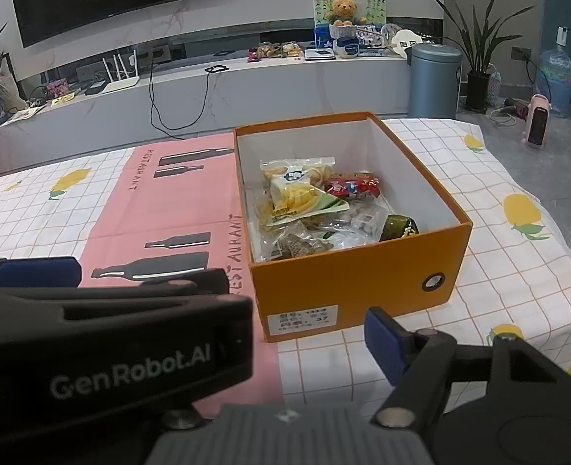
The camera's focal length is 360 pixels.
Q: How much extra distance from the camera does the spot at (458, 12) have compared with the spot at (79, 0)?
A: ~0.23 m.
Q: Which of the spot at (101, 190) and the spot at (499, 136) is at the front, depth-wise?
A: The spot at (101, 190).
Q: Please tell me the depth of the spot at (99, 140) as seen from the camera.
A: ~1.69 m.
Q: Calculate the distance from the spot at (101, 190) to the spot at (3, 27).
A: ~1.84 m.
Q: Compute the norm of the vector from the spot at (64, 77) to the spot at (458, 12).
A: ~2.23 m.
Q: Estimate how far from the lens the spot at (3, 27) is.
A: ~1.39 m.
